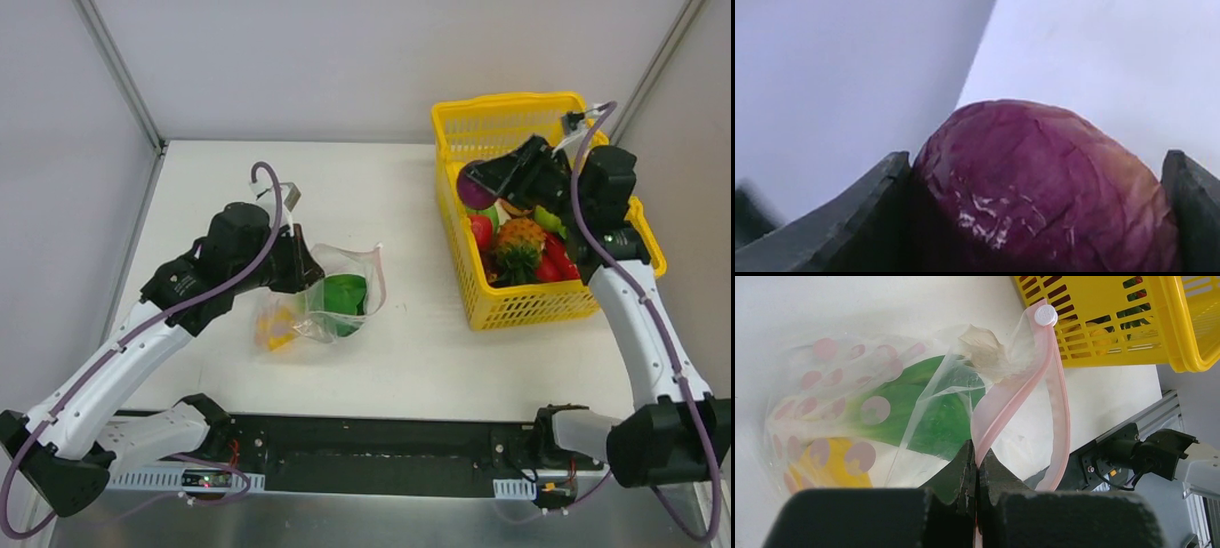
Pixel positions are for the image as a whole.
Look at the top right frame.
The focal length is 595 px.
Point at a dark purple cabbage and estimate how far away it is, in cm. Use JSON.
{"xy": [1043, 251], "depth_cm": 10.4}
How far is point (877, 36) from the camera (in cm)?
88.8
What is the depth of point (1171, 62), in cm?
59.9
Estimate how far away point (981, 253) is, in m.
0.106
